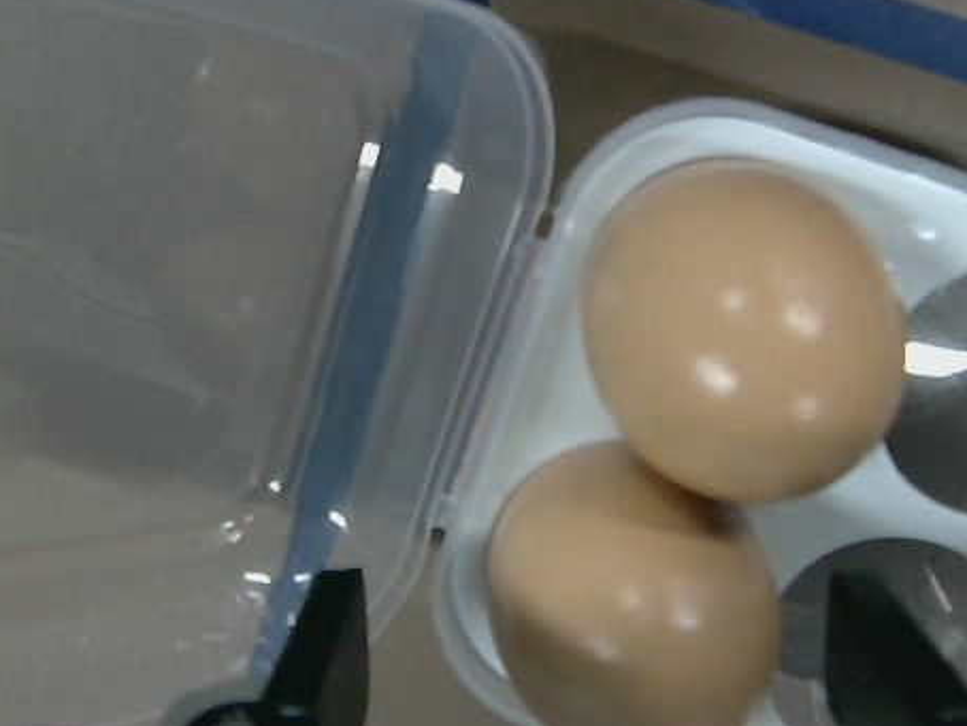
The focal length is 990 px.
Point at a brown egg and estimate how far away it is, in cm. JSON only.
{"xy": [635, 614], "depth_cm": 13.2}
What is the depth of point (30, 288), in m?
0.182
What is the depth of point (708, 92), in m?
0.172
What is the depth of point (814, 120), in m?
0.172
